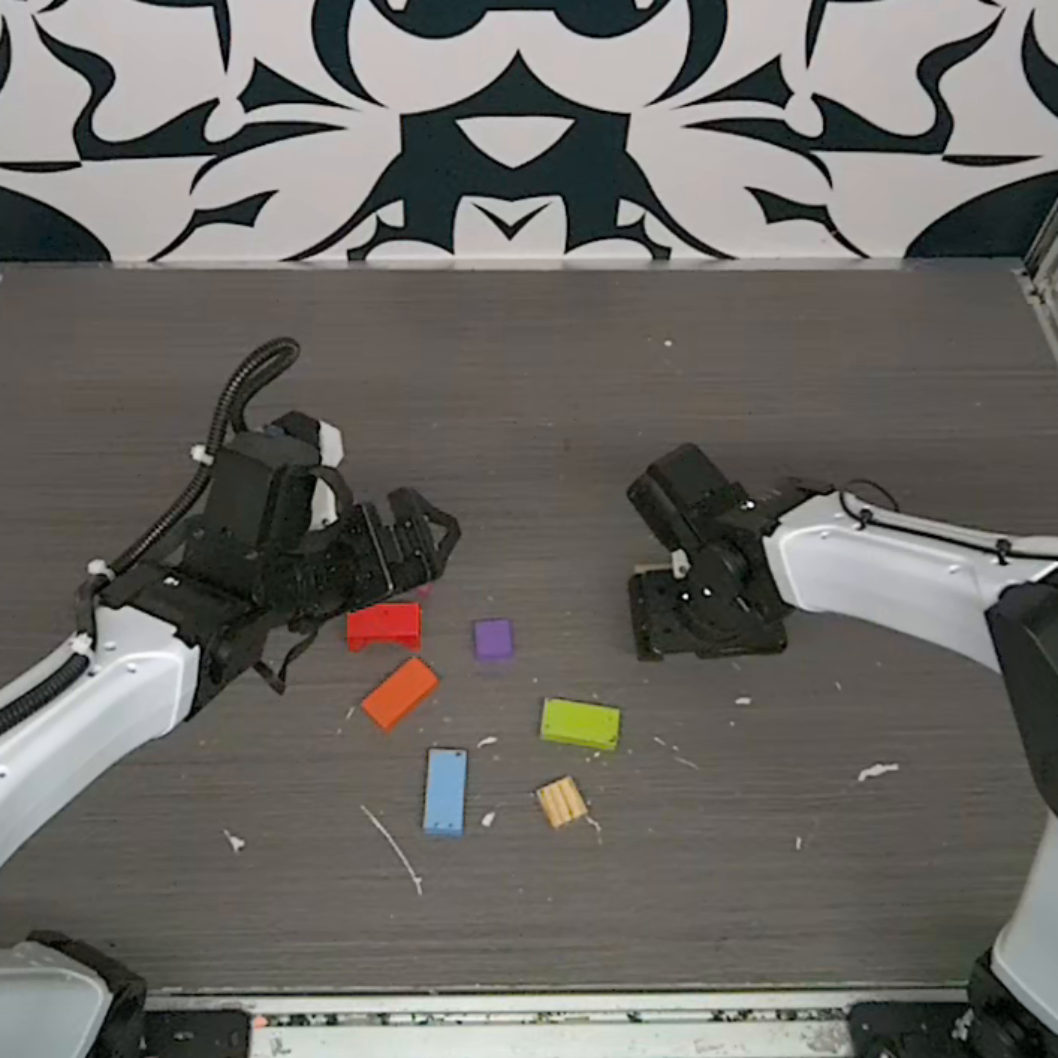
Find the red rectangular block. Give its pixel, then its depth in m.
(397, 621), 0.937 m
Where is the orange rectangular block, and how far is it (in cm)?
(410, 683), 92.7 cm
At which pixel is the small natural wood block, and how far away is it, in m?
(561, 799), 0.860 m
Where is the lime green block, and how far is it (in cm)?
(566, 722), 90.1 cm
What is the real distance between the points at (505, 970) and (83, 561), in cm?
42.2
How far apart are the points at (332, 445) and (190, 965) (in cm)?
38.4
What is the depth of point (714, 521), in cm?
72.5
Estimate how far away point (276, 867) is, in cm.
85.2
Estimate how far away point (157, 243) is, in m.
1.26
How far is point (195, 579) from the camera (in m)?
0.65
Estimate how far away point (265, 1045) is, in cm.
76.6
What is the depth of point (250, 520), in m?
0.67
